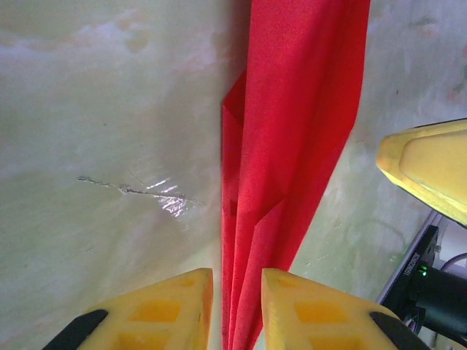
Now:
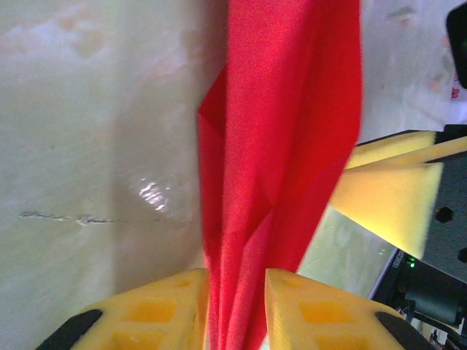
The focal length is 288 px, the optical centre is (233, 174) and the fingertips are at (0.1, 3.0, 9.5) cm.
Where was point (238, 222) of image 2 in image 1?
[251, 206]
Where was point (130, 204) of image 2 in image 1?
[162, 180]
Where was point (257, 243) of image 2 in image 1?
[268, 229]
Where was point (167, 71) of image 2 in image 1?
[198, 67]
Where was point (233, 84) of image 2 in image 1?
[255, 80]
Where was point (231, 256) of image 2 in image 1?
[243, 239]
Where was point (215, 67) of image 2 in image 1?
[239, 65]
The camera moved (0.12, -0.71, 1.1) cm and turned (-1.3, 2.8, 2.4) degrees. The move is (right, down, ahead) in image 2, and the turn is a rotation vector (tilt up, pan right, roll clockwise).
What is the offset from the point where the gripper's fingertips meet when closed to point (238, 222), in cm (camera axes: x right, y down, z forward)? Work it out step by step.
In image 1: (251, 206)
Lens distortion: small
Without the rotation = (251, 206) rotated by (1.3, -2.8, -2.4) degrees = (238, 199)
Shift in y = 199 - 222 = -23 px
Pixels from centre = 199 - 174 = 25 px
Depth = (focal length * move down - pixels from centre * move ahead) / shift = (288 * (-0.71) - 25 * 1.1) / (-23) = (-204.48 - 27.5) / (-23) = -231.98 / (-23) = 10.1 cm
Right of the camera = (x - centre x) * depth / focal length = (238 - 233) * 10.1 / 288 = 0.2 cm
Down from the camera = (y - centre y) * depth / focal length = (222 - 174) * 10.1 / 288 = 1.7 cm
Offset = (right, down, depth) - fingertips = (0.2, 1.7, 10.1) - (0.1, 3.0, 9.5) = (0.1, -1.3, 0.6) cm
Would closing now pinch that exact spot? maybe
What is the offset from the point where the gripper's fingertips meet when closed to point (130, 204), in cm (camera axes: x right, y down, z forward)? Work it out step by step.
In image 1: (162, 180)
Lens distortion: small
Without the rotation = (162, 180) rotated by (1.3, -2.8, -2.4) degrees = (147, 177)
Shift in y = 177 - 204 = -27 px
Pixels from centre = 177 - 174 = 3 px
Depth = (focal length * move down - pixels from centre * move ahead) / shift = (288 * (-0.71) - 3 * 1.1) / (-27) = (-204.48 - 3.3) / (-27) = -207.78 / (-27) = 7.7 cm
Right of the camera = (x - centre x) * depth / focal length = (130 - 233) * 7.7 / 288 = -2.8 cm
Down from the camera = (y - centre y) * depth / focal length = (204 - 174) * 7.7 / 288 = 0.8 cm
Offset = (right, down, depth) - fingertips = (-2.8, 0.8, 7.7) - (0.1, 3.0, 9.5) = (-2.9, -2.2, -1.8) cm
Would closing now pinch that exact spot? no
